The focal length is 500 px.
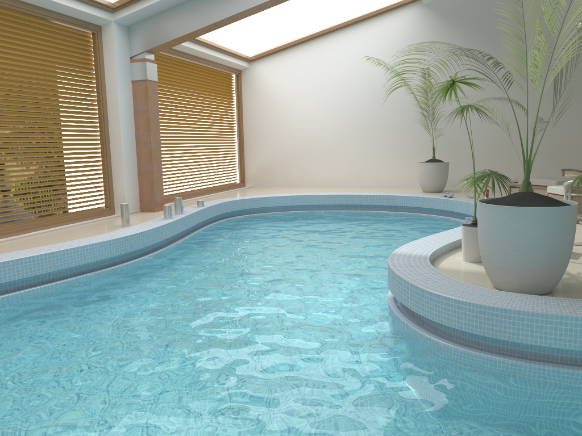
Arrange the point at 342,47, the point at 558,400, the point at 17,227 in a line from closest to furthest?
the point at 558,400 → the point at 17,227 → the point at 342,47

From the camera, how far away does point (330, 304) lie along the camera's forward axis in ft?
14.0

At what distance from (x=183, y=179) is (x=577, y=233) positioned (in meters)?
7.62

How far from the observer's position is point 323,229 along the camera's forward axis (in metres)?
8.05

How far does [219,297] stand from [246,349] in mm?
1220

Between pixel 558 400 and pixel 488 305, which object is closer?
pixel 558 400

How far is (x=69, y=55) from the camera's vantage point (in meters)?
7.63

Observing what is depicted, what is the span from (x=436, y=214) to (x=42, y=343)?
24.0ft

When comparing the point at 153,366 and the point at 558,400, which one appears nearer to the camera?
the point at 558,400

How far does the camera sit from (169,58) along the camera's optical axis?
10176mm

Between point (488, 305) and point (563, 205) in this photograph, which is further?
point (563, 205)

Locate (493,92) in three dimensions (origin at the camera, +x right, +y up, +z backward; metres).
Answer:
(4.47, 2.77, -11.14)

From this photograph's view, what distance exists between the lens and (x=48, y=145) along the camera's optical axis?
7.34m

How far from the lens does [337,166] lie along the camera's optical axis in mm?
12508

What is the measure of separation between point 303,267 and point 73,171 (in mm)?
4326

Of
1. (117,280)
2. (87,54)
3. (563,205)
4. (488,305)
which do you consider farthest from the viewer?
(87,54)

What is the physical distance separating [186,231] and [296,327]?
443 cm

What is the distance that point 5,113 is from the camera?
665 centimetres

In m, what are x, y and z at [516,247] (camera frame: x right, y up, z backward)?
(1.53, -0.20, -3.43)

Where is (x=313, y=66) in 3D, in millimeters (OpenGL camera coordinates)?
(550, 3709, -12341)

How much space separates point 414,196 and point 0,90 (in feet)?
22.5

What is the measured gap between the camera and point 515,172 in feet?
36.9

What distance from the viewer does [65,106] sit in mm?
7585
